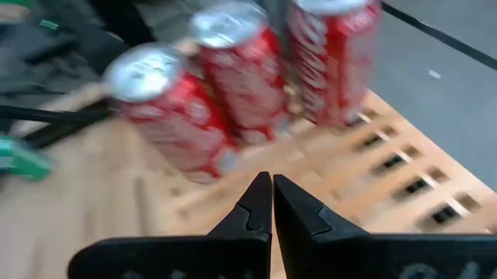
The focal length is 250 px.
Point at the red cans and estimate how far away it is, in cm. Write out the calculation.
Pixel: (241, 77)
Opposite edges: (207, 80), (280, 66)
Span in the image = √((280 − 207)² + (80 − 66)²) = 74 px
True span ≈ 5.6 cm
Distance = focal length × true span / span in the image = 250 × 5.6 / 74 = 18.9 cm
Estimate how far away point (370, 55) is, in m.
0.190
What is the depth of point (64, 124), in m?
0.629
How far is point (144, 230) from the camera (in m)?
0.427
